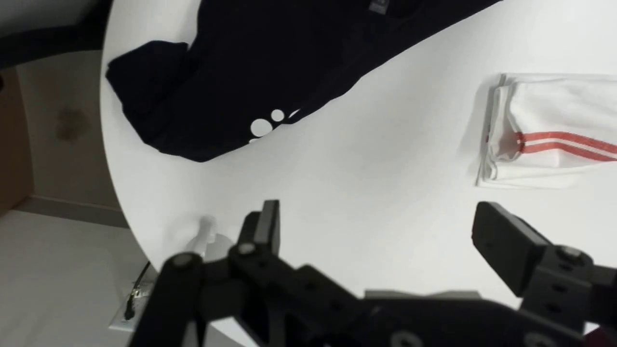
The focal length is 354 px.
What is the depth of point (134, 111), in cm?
43.8
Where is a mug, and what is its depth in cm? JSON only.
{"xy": [217, 245], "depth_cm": 51.9}
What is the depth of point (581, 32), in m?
0.42
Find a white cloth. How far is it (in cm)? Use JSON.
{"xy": [563, 118], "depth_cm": 41.9}
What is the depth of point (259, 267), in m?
0.11
